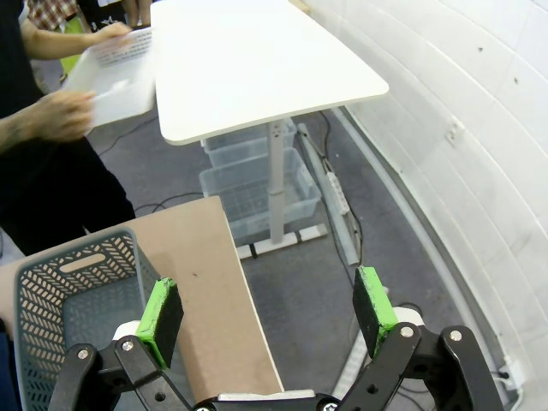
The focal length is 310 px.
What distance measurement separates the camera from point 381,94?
72.1 centimetres

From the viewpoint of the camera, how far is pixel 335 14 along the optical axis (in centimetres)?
163.4

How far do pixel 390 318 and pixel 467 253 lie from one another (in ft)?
4.621

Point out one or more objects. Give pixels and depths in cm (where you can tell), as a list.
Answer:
- white brick wall [479,128]: 95.9 cm
- white perforated tray [119,74]

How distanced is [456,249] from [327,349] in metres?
0.757

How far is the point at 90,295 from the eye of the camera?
45.1 centimetres

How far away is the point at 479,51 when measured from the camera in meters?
0.816

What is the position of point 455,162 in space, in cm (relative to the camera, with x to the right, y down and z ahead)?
(76.7, -21.1, 115.2)

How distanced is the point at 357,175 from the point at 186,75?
1.181 meters

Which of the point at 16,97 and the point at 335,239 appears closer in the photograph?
the point at 16,97

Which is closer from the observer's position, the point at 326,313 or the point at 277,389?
the point at 277,389

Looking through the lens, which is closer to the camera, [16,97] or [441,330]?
[16,97]

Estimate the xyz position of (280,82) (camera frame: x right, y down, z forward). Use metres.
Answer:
(0.017, -0.331, 0.751)

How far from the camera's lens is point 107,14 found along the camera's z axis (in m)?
1.807

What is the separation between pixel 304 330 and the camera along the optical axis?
4.194 feet

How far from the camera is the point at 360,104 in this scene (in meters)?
1.778

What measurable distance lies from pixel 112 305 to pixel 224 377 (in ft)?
0.704

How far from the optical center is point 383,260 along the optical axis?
1.434 meters
